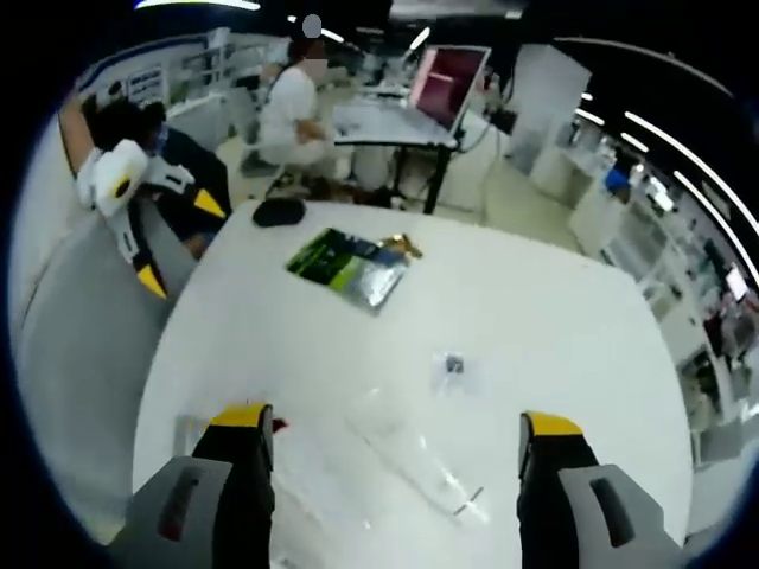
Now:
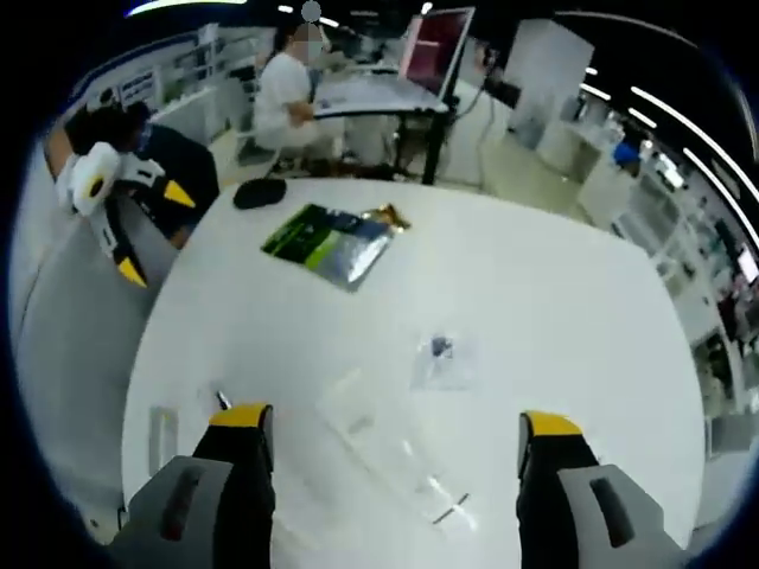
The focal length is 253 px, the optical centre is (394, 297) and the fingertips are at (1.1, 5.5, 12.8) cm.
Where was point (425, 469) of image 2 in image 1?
[443, 468]
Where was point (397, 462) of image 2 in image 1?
[419, 464]
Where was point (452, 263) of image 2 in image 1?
[461, 291]
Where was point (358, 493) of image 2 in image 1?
[384, 489]
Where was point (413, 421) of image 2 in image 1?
[431, 428]
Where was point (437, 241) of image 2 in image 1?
[448, 269]
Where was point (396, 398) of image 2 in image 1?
[416, 410]
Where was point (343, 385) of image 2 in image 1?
[368, 399]
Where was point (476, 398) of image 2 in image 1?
[485, 410]
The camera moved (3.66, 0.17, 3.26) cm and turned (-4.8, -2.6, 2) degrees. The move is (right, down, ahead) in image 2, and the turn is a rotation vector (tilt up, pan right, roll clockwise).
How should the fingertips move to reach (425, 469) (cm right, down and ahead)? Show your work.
Match in image 1: (443, 468)
Lens distortion: too large to triangulate
Estimated depth ≈ 18.8 cm
Right of the camera ≈ 2.8 cm
Down from the camera ≈ 15.6 cm
From the fingertips = (right, down, depth) - fingertips = (2.8, 15.6, 18.8) - (1.1, 5.5, 12.8) = (1.7, 10.1, 6.0) cm
Between the fingers? no
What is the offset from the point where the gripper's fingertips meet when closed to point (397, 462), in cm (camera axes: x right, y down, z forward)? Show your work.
Match in image 1: (419, 464)
Lens distortion: too large to triangulate
Estimated depth ≈ 18.9 cm
Right of the camera ≈ 0.3 cm
Down from the camera ≈ 14.7 cm
From the fingertips = (right, down, depth) - fingertips = (0.3, 14.7, 18.9) - (1.1, 5.5, 12.8) = (-0.8, 9.2, 6.1) cm
Between the fingers? no
